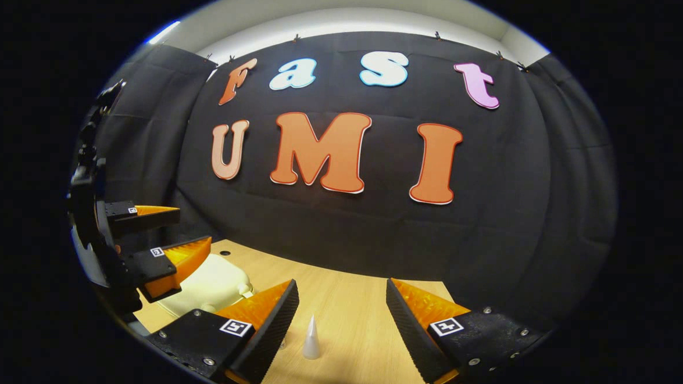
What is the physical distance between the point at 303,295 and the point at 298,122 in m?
0.691

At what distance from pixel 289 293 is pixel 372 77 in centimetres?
72.9

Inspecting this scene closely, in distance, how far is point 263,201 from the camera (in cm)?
70.4

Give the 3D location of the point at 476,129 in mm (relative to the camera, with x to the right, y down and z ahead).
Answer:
(447, -241, 464)

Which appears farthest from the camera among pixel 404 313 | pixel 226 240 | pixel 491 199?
pixel 226 240

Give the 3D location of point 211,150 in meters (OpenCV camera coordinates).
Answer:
(-0.684, -0.256, 0.785)

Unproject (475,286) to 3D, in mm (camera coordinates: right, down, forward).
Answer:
(549, 431, 512)

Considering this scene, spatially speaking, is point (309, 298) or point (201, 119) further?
point (201, 119)

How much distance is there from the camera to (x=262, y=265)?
2.150ft

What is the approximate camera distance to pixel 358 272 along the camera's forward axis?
66.9 centimetres

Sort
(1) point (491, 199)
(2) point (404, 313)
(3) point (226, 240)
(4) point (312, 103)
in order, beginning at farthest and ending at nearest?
1. (3) point (226, 240)
2. (4) point (312, 103)
3. (1) point (491, 199)
4. (2) point (404, 313)

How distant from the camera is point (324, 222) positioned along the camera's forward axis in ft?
2.139

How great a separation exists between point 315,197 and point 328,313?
0.437 meters

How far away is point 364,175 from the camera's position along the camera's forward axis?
584 millimetres

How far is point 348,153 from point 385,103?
0.779ft

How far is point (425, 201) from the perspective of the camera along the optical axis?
1.780 feet

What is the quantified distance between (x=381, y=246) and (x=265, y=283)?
44.2 cm

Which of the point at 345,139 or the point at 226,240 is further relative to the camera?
the point at 226,240

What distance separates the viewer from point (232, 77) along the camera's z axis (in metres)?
0.796

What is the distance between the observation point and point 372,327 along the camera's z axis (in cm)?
37.2

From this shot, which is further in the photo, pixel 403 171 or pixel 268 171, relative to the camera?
pixel 268 171

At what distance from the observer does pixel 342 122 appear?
23.11 inches

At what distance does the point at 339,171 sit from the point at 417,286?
56.5cm
